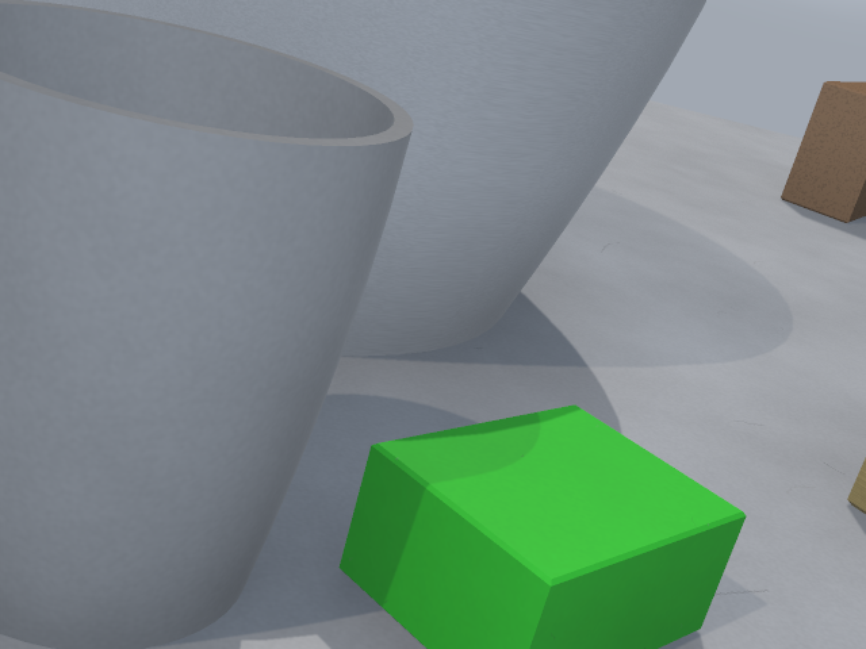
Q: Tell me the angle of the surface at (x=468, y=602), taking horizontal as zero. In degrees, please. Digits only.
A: 90
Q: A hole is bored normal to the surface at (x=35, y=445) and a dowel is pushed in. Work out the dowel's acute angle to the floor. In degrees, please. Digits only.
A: 7
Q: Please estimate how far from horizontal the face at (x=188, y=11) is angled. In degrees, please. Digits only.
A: 76
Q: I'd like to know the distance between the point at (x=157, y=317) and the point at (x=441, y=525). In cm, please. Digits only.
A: 4.6
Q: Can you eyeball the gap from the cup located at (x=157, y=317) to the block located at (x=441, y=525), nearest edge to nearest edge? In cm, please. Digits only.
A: 0.9
